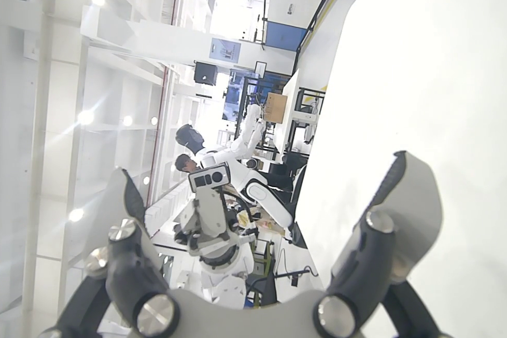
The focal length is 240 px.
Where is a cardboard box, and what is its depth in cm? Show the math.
Location: (275, 107)
Opposite edges: (272, 122), (277, 94)
Span in the image = √((277 - 272)² + (122 - 94)²) = 28 px
Actual span ≈ 22.6 cm
Depth = focal length × actual span / span in the image = 240 × 22.6 / 28 = 193.7 cm
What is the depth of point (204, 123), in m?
5.596
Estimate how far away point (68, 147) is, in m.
2.971
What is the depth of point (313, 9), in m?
3.895
